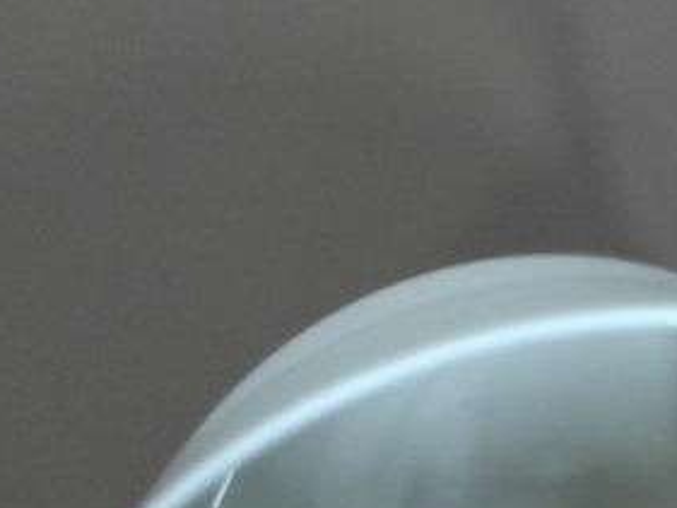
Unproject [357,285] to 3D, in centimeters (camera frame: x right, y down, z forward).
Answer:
(0.3, 0.5, 16.9)

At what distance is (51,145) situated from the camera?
0.172 metres

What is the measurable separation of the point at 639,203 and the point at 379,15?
4.8 centimetres

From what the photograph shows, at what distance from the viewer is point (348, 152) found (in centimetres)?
16.8

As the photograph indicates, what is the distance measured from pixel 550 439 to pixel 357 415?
1.15 inches

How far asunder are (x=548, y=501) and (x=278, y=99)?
0.239 ft

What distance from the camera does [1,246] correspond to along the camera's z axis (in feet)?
0.568

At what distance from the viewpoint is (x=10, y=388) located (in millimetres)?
174

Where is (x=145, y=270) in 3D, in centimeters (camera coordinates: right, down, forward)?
(-2.8, 0.2, 17.1)

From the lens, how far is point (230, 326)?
17.1cm

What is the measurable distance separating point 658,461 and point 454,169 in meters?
0.054

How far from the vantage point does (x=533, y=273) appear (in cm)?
16.2

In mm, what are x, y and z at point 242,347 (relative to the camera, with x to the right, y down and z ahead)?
(-14, 14, 171)

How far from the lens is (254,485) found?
0.171 meters

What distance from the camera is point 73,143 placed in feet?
0.563

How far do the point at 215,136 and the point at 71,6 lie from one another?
28 millimetres

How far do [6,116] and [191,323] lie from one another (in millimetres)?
41

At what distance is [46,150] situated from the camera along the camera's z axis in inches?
6.77
